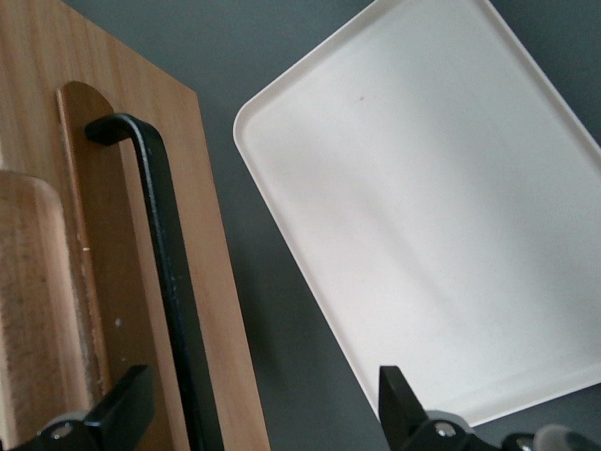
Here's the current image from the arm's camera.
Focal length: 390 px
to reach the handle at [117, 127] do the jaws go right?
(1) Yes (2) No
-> (2)
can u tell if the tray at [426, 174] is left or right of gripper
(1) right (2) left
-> (1)
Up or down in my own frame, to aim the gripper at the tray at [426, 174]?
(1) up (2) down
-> (1)
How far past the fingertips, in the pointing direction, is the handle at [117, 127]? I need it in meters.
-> 0.015 m
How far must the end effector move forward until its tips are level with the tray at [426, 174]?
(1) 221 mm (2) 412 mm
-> (1)
